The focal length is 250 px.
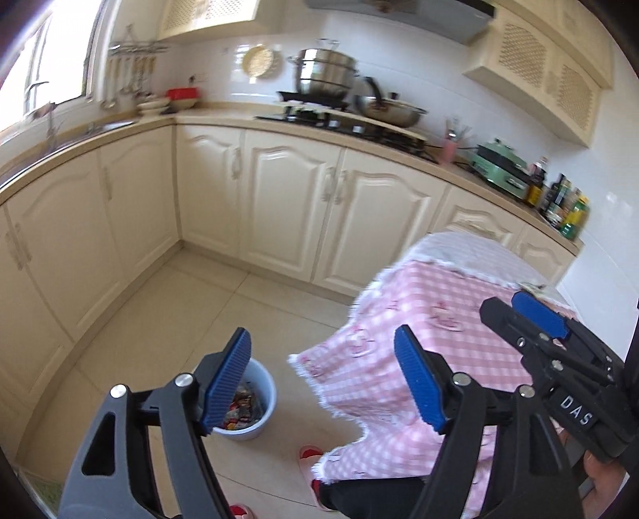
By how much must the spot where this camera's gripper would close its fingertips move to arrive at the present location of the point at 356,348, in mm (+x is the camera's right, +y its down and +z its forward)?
(52, 88, 223)

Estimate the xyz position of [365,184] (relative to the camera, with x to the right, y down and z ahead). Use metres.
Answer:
(0.160, -0.304, 0.857)

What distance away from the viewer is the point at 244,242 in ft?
3.81

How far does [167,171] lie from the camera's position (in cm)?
96.4

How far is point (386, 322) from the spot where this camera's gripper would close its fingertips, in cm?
21.6

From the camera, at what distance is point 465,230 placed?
846mm

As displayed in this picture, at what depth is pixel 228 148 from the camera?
2.924 feet

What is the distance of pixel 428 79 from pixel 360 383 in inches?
55.90

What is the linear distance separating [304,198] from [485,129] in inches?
43.50

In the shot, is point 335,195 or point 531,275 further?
point 335,195

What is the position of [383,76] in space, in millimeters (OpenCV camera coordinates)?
(330, -1024, 993)

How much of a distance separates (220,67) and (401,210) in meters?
1.49

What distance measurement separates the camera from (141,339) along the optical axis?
82.3 centimetres

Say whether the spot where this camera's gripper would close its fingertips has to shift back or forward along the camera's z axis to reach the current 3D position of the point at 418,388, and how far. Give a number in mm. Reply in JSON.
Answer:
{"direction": "back", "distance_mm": 45}

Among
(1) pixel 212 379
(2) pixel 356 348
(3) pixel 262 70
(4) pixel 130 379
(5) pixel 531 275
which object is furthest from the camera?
(3) pixel 262 70

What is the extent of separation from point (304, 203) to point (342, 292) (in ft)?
1.54

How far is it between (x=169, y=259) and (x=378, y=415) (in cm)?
133.6

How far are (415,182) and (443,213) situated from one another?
0.16m

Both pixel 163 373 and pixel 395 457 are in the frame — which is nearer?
pixel 395 457

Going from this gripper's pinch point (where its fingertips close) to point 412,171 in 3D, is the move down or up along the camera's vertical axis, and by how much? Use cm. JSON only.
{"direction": "up", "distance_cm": 37.3}

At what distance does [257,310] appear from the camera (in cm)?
111.2

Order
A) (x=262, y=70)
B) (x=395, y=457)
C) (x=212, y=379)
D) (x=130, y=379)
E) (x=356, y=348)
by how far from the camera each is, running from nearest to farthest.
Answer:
(x=212, y=379) < (x=395, y=457) < (x=356, y=348) < (x=130, y=379) < (x=262, y=70)

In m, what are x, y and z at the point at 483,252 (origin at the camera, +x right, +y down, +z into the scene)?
(0.372, -0.035, 0.478)

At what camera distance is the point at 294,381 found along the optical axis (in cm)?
87.7

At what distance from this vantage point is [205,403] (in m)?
0.07

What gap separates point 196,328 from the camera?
3.131 ft

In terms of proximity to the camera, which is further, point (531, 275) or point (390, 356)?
point (531, 275)
